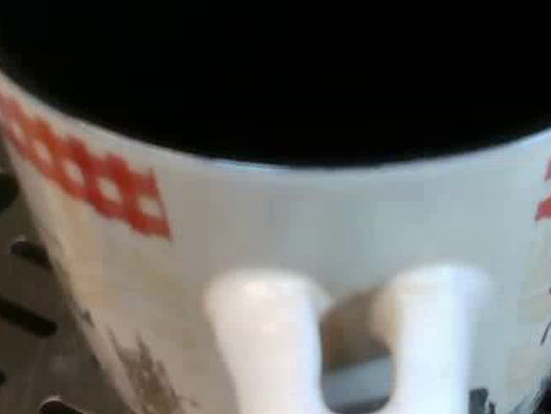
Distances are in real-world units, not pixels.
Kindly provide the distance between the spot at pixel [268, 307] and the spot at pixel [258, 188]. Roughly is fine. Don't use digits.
twelve millimetres

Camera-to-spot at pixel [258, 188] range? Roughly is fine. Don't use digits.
ninety-eight millimetres

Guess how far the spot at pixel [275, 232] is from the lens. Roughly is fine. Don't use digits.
one hundred one millimetres

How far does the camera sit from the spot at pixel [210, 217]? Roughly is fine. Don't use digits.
one hundred two millimetres

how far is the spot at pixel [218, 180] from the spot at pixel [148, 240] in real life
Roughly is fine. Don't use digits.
thirteen millimetres

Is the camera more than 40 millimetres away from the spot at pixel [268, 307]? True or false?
true

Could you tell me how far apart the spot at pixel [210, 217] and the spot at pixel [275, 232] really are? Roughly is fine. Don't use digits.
seven millimetres

